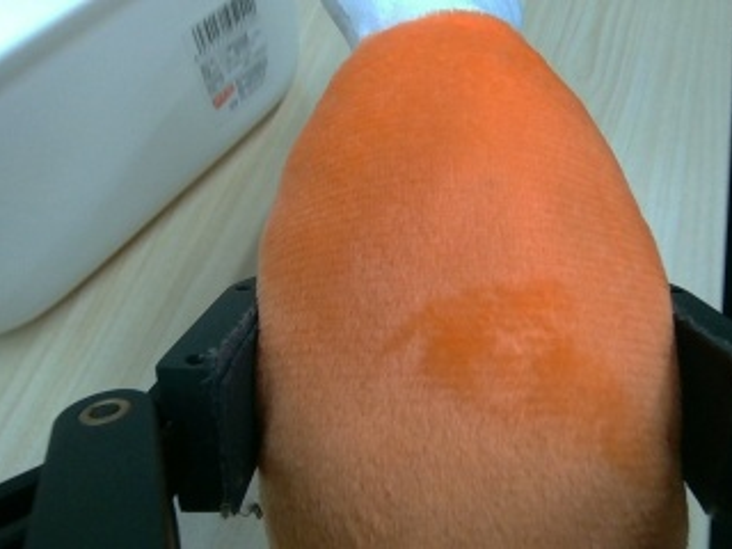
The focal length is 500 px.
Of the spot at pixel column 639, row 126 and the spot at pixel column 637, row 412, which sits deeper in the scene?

The spot at pixel column 639, row 126.

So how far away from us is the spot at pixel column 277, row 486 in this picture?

6.6 cm.

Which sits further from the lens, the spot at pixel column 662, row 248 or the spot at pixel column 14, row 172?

The spot at pixel column 662, row 248.

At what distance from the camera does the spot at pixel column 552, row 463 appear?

5.5 cm.

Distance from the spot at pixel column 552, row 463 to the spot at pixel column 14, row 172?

13.4 cm.

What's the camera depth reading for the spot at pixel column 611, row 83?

21.8 cm.

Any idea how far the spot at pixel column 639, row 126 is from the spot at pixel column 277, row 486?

21.6 cm.

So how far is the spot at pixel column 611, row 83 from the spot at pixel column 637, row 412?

20.7 cm.

